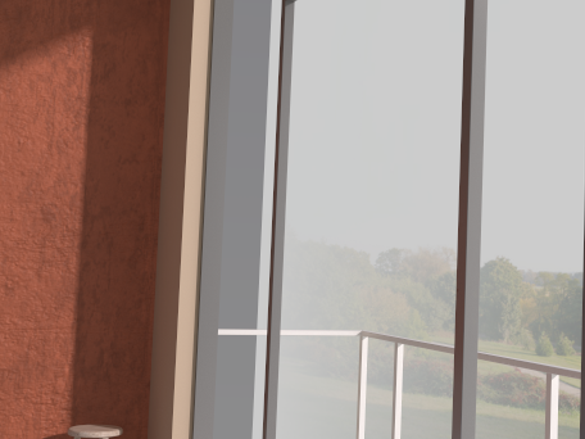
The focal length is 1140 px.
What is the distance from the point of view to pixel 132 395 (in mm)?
5659

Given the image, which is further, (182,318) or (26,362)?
(26,362)

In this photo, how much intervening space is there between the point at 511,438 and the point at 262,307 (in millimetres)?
5676

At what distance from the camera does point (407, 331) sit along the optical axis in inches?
877

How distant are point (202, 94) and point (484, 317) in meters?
17.2

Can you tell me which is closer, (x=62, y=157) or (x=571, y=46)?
(x=62, y=157)

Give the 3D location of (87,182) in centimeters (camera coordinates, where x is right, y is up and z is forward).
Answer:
(-98, 18, 562)

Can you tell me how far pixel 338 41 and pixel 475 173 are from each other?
20.8m

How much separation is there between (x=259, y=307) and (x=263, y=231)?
1.54 m

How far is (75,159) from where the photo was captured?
560cm

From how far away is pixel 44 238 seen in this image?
555 centimetres

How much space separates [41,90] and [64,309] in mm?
1049

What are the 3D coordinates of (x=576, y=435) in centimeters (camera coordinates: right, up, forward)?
(527, -403, 2091)

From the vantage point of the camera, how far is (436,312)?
22.1 meters

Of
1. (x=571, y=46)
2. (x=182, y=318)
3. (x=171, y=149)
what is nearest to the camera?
(x=182, y=318)

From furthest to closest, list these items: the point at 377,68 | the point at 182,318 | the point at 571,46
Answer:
the point at 377,68 → the point at 571,46 → the point at 182,318

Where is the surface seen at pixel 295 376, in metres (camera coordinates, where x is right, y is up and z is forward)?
(0.08, -3.15, 23.13)

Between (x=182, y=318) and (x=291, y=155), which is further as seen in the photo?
(x=291, y=155)

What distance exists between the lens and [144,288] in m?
5.69

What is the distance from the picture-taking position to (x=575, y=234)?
69.2 ft

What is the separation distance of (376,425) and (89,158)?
17.5m

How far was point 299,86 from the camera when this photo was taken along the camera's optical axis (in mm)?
23403

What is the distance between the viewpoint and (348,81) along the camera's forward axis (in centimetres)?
2301
